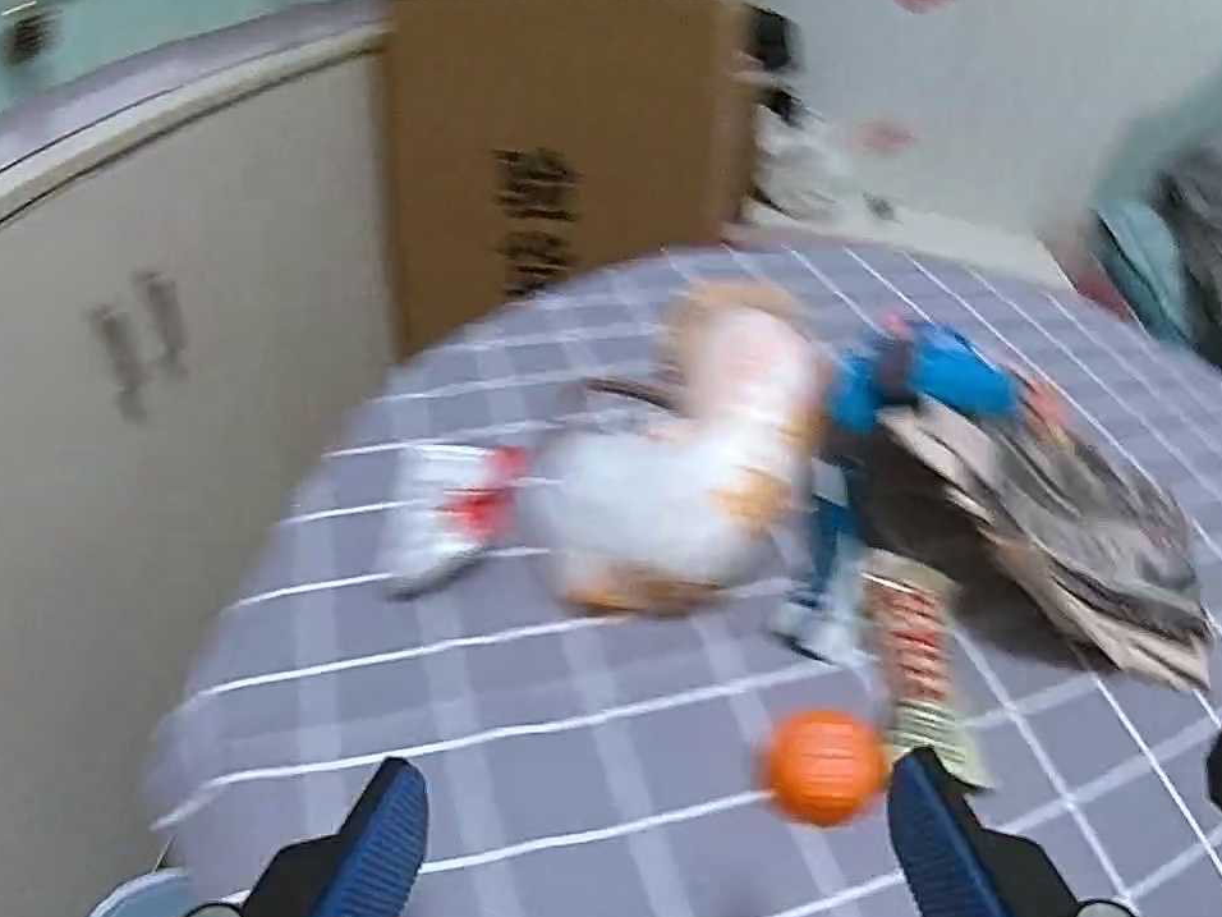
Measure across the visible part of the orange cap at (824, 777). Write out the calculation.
Real span ≈ 3.0 cm
Edges: (824, 710), (824, 828)
Apparent span = 828 - 710 = 118 px
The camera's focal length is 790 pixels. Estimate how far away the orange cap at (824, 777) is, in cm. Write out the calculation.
Distance from the camera = focal length * real span / apparent span = 790 * 3.0 / 118 = 20.1 cm
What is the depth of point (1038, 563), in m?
0.218
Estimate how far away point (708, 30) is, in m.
0.766
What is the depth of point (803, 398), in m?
0.251
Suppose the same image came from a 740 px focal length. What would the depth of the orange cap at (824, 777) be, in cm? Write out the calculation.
Distance from the camera = focal length * real span / apparent span = 740 * 3.0 / 118 = 18.8 cm
